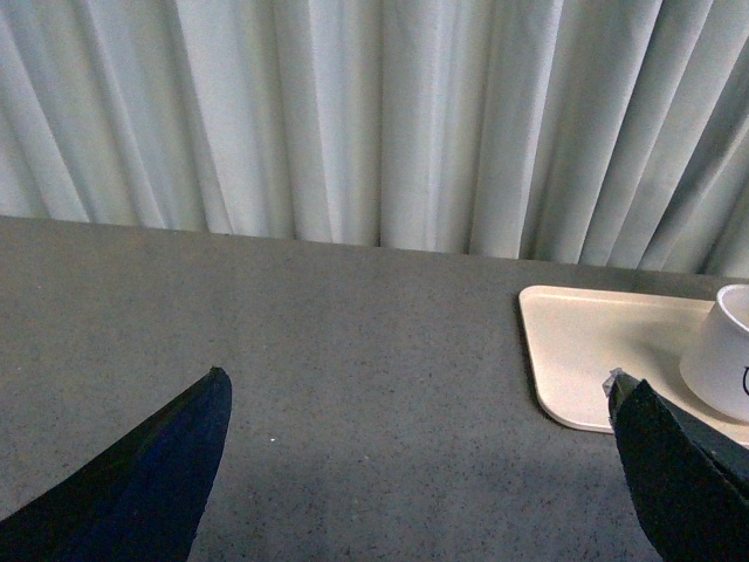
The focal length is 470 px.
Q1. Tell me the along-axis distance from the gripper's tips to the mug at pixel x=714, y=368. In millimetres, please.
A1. Approx. 222mm

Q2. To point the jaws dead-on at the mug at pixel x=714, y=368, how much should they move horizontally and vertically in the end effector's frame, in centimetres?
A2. 27.5cm to the right; 18.1cm down

